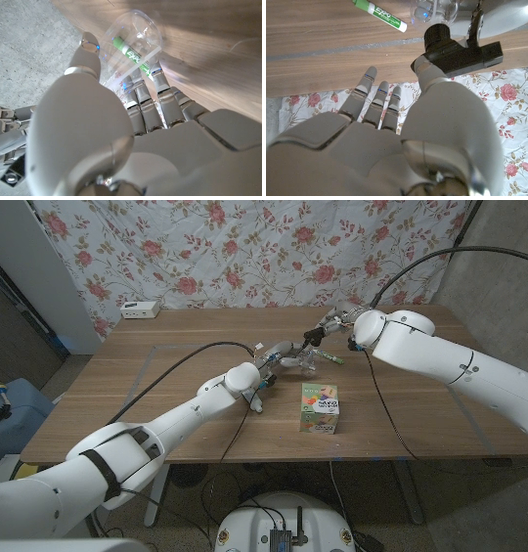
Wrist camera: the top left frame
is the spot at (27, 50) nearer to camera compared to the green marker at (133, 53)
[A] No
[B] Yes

A

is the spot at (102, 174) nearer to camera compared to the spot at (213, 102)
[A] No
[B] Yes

B

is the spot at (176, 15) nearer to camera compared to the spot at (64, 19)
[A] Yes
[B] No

A

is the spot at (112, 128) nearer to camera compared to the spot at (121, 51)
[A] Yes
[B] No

A

